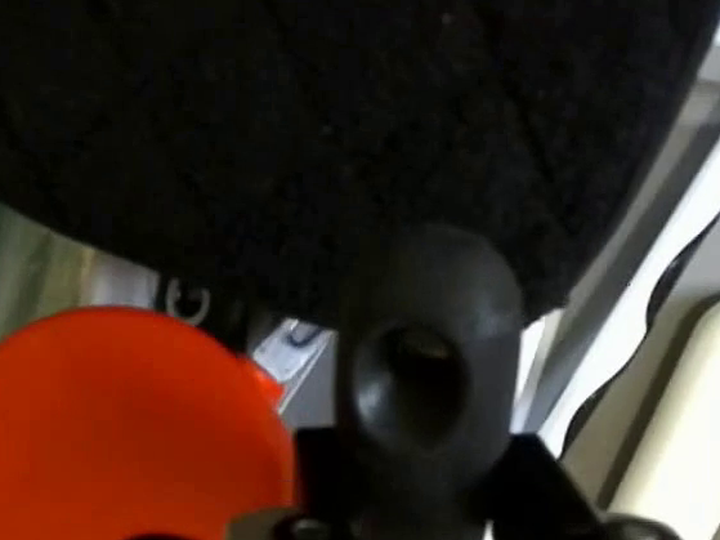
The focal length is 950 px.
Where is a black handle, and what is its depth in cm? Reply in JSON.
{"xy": [433, 300], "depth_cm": 14.9}
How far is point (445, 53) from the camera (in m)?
0.18
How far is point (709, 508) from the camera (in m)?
0.28
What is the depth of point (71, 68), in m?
0.20
